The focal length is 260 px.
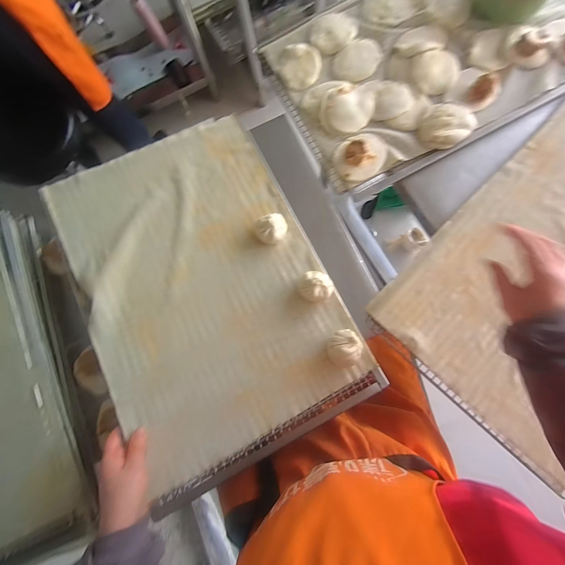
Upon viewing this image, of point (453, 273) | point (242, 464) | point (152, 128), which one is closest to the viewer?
point (242, 464)

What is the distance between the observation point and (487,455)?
2.524ft

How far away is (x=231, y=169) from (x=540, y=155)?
1.877 feet

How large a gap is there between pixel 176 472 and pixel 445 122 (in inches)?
29.17

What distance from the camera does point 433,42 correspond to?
1.687 feet

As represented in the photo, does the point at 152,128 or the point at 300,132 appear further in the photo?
the point at 152,128

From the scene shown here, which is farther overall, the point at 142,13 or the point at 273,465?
the point at 142,13

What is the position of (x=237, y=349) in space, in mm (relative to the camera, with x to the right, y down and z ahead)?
(-75, 112, 434)

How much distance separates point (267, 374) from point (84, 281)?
13.92 inches

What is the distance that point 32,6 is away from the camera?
0.630 m

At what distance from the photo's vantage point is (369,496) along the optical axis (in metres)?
0.253

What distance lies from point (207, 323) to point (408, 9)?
2.465 ft

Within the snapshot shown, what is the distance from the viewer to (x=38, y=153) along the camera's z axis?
0.772m

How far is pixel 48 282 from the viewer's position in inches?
20.83

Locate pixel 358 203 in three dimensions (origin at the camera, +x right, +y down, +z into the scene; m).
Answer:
(0.318, -0.328, 1.089)

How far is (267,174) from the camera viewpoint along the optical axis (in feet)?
1.683

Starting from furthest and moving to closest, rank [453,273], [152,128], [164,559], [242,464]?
[152,128], [164,559], [453,273], [242,464]

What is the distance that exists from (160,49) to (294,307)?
1651 mm

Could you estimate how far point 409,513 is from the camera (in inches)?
9.08

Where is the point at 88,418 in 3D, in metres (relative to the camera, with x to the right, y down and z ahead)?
(-0.363, 0.254, 0.488)

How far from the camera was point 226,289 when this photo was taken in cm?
46.3

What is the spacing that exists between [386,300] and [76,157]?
1104 millimetres

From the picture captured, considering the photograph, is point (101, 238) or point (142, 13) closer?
point (101, 238)
